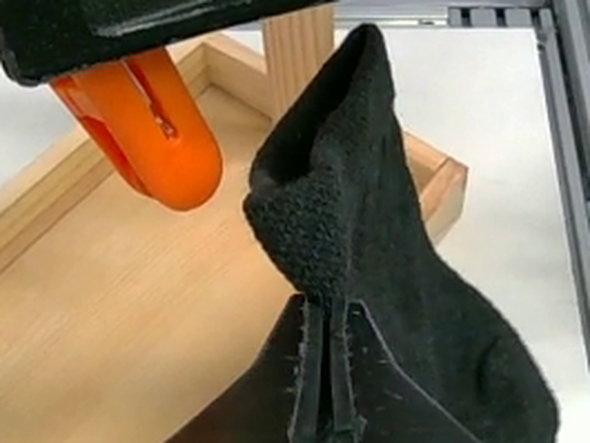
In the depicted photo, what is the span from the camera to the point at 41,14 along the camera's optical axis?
0.119 metres

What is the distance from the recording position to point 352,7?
0.743 metres

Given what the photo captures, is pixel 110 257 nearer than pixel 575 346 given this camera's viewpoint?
No

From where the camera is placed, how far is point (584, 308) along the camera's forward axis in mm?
553

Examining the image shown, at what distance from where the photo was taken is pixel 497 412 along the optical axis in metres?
0.207

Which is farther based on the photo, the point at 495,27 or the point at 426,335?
the point at 495,27

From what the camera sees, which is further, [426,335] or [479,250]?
[479,250]

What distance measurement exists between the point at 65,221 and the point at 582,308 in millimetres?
353

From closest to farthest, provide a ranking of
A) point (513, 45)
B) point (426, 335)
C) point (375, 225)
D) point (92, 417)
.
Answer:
point (375, 225), point (426, 335), point (92, 417), point (513, 45)

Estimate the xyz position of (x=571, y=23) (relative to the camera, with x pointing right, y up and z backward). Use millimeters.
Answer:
(227, 163, -697)

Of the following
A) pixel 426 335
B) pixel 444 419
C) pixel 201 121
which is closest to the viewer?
pixel 444 419

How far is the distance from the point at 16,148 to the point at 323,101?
540 millimetres

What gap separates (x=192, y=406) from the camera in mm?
525

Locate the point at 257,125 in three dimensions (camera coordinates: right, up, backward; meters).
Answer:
(-0.027, 0.071, -0.647)

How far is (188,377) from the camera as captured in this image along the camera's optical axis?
0.535 metres

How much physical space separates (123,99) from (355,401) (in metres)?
0.063

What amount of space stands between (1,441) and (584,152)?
0.437 metres

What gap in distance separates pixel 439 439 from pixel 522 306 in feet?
1.602

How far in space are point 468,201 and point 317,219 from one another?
0.476 meters

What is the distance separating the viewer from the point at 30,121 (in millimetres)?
675

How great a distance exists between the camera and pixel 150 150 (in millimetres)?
138

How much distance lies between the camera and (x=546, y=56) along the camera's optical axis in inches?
27.17

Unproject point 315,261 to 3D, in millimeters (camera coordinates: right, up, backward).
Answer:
(3, -6, -142)
